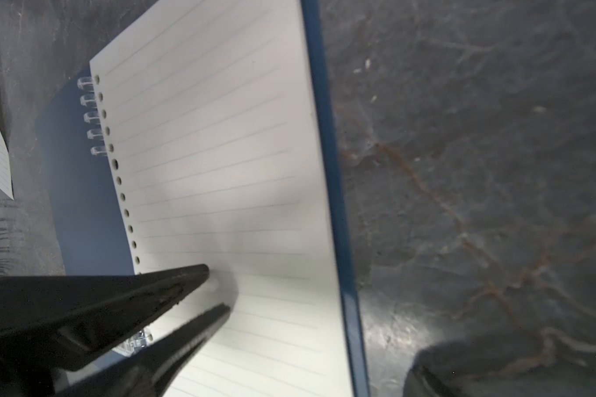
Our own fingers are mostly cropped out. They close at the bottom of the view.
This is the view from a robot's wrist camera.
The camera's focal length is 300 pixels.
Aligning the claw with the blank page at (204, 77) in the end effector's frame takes 3.4 cm left and 7.9 cm up.
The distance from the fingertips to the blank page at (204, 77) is 11.7 cm.
